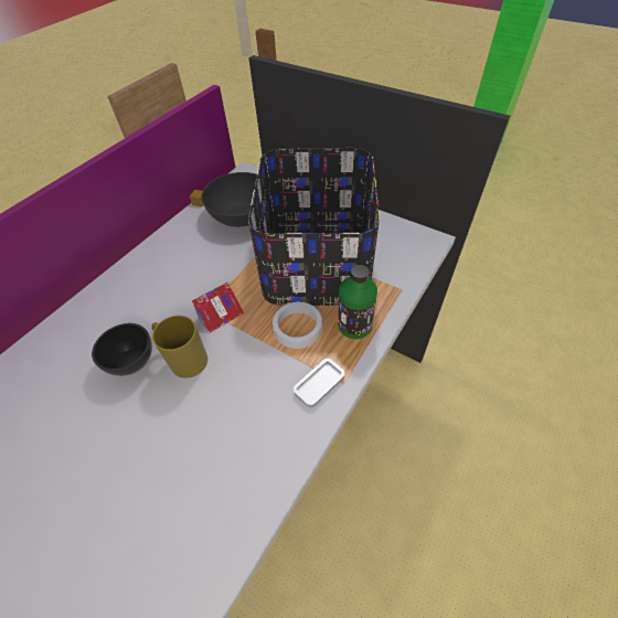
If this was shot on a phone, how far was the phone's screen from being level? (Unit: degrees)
38

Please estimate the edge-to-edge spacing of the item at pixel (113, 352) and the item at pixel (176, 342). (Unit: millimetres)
8

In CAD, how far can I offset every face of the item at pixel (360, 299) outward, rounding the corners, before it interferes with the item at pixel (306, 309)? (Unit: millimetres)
32

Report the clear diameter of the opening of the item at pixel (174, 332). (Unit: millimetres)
69

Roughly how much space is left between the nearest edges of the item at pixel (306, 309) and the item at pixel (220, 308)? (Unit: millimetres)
70

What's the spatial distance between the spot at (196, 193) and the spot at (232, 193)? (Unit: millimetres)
90

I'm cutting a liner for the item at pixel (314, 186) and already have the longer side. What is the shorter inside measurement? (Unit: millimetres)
226

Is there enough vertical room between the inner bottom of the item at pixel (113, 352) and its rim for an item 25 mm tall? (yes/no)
Yes.

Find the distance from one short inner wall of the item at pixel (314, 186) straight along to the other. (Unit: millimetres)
263

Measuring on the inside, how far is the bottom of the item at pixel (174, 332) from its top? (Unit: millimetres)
92

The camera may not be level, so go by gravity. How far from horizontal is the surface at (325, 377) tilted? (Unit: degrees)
1

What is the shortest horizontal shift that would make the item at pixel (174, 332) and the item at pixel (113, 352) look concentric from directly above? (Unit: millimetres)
110

